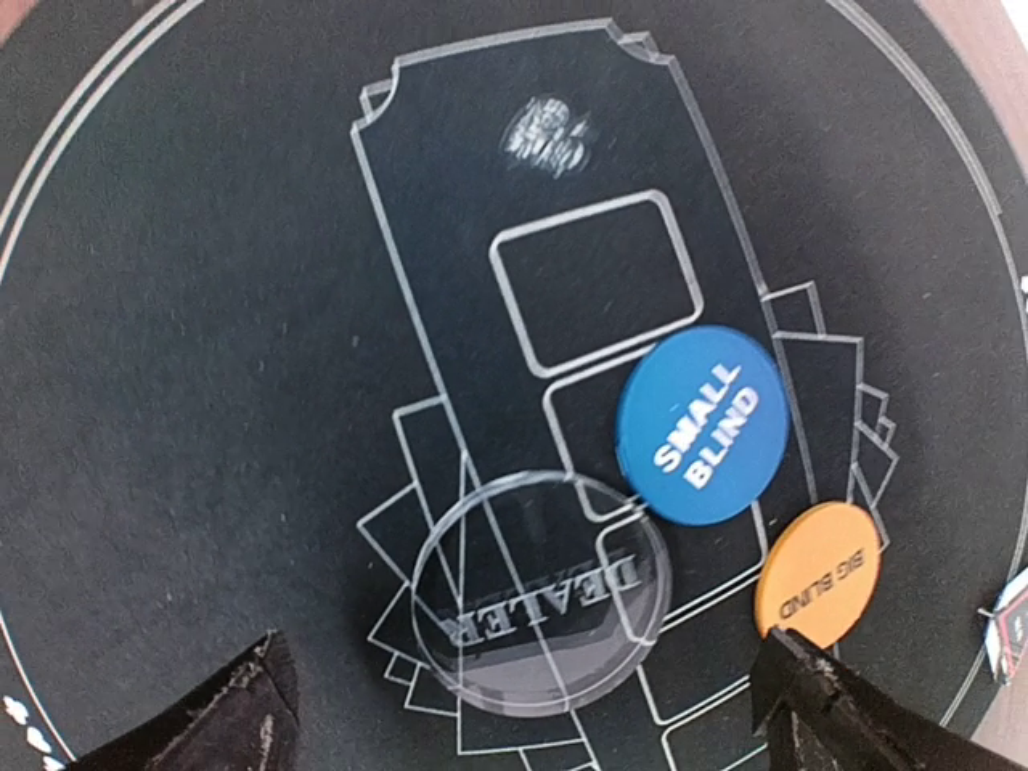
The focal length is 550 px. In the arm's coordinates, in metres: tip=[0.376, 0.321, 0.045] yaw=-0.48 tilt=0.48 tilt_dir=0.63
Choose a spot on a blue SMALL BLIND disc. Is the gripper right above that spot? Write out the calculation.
Blue SMALL BLIND disc: at (702, 423)
Spot straight below the gripper: (502, 615)
Gap right in the picture ≈ 0.049 m
Gap up in the picture ≈ 0.044 m
Picture right, in the arm's axes = (cos(yaw), sin(yaw)) = (cos(-0.48), sin(-0.48)) = (0.887, -0.462)
Picture up, in the arm's axes = (-sin(yaw), cos(yaw)) = (0.462, 0.887)
Move = gap right × picture right + gap up × picture up = 0.049 × (0.887, -0.462) + 0.044 × (0.462, 0.887) = (0.064, 0.016) m
Target = tip + move = (0.376, 0.321) + (0.064, 0.016) = (0.440, 0.337) m
Length of the move = √(0.064² + 0.016²) = 0.066 m
Lined up (within 0.02 m)? 0.066 ≥ 0.02, so no
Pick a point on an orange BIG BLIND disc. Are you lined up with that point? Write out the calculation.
Orange BIG BLIND disc: at (818, 569)
Spot straight below the gripper: (502, 615)
Gap right in the picture ≈ 0.092 m
Gap up in the picture ≈ -0.002 m
Picture right, in the arm's axes = (cos(yaw), sin(yaw)) = (cos(-0.48), sin(-0.48)) = (0.887, -0.462)
Picture up, in the arm's axes = (-sin(yaw), cos(yaw)) = (0.462, 0.887)
Move = gap right × picture right + gap up × picture up = 0.092 × (0.887, -0.462) + (-0.002) × (0.462, 0.887) = (0.081, -0.044) m
Target = tip + move = (0.376, 0.321) + (0.081, -0.044) = (0.457, 0.277) m
Length of the move = √(0.081² + (-0.044)²) = 0.092 m
Lined up (within 0.02 m)? 0.092 ≥ 0.02, so no
